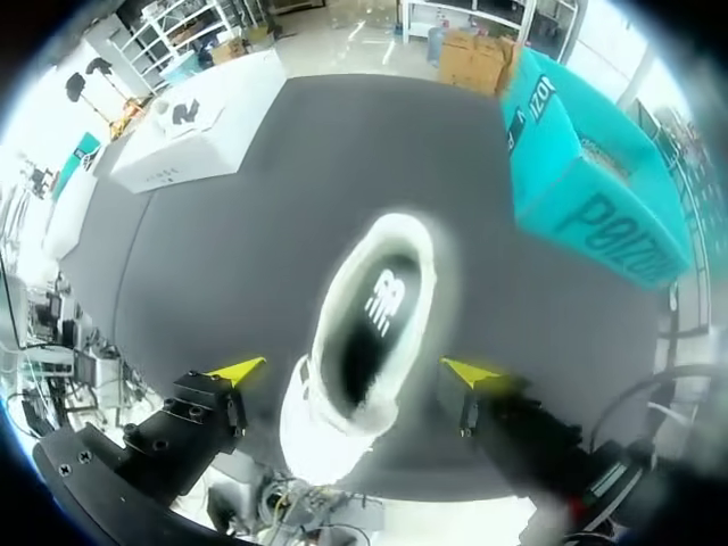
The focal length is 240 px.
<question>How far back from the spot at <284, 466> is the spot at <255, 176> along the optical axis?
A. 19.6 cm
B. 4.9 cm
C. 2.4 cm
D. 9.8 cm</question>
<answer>D. 9.8 cm</answer>
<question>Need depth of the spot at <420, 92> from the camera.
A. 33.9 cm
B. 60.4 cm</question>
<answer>A. 33.9 cm</answer>
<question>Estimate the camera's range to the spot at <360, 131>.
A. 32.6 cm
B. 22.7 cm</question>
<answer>A. 32.6 cm</answer>
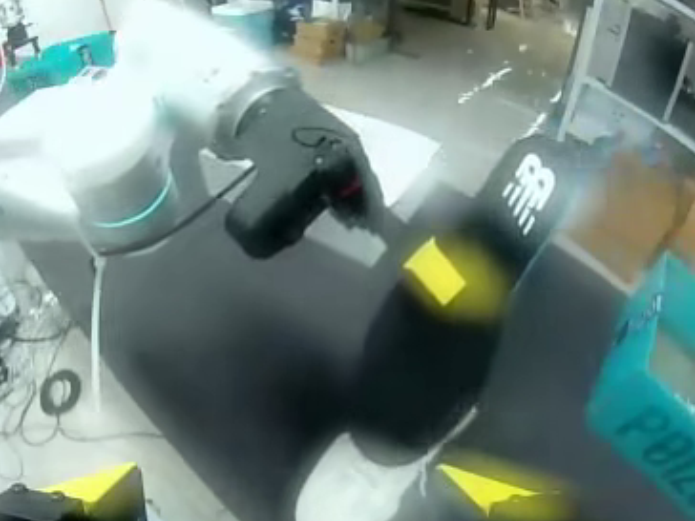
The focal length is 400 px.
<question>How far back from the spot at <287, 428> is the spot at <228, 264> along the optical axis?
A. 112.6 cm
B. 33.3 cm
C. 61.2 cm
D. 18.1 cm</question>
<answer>D. 18.1 cm</answer>
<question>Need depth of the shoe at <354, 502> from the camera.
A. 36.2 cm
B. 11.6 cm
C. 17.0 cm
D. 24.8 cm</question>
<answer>A. 36.2 cm</answer>
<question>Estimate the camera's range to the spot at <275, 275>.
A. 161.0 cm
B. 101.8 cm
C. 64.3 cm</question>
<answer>C. 64.3 cm</answer>
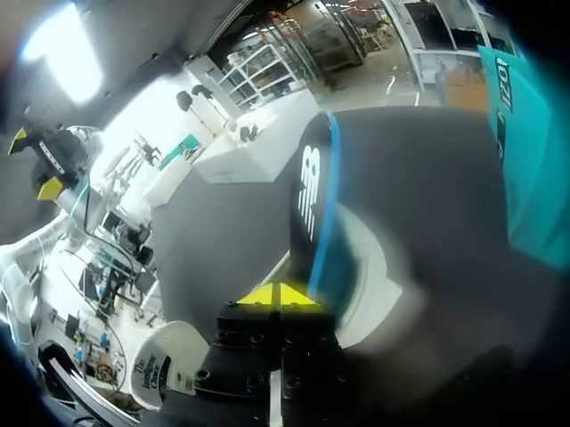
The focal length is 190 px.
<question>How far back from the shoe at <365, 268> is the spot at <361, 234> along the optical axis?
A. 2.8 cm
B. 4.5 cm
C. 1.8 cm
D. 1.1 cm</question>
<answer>A. 2.8 cm</answer>
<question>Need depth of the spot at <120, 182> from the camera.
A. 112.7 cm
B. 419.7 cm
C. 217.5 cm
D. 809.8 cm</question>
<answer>C. 217.5 cm</answer>
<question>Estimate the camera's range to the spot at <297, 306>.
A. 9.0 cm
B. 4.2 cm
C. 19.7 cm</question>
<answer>A. 9.0 cm</answer>
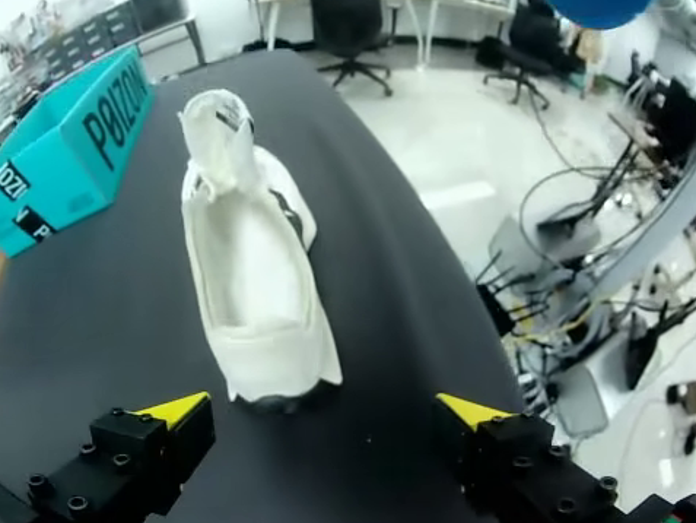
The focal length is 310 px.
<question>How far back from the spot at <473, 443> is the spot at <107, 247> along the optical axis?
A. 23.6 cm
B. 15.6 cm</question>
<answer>A. 23.6 cm</answer>
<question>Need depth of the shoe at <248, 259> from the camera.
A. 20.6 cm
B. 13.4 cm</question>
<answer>A. 20.6 cm</answer>
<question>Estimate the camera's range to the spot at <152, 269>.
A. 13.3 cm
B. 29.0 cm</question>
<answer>B. 29.0 cm</answer>
